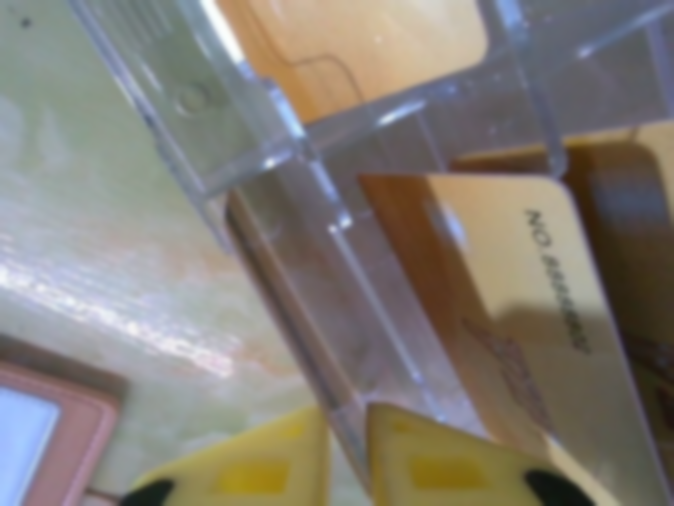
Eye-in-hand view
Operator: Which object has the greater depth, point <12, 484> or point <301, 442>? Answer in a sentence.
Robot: That would be point <12, 484>.
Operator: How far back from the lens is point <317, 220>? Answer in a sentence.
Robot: It's 11.9 cm away.
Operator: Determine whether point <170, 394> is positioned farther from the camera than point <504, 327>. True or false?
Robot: True.
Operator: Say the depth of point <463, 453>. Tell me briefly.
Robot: About 7.1 cm from the camera.
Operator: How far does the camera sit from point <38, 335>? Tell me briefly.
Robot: Around 12.9 cm.
